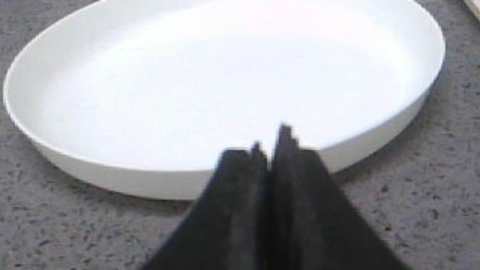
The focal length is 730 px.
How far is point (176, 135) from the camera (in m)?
0.29
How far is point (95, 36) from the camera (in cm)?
36.4
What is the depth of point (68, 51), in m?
0.35
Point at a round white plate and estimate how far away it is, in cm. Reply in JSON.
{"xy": [170, 74], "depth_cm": 34.1}
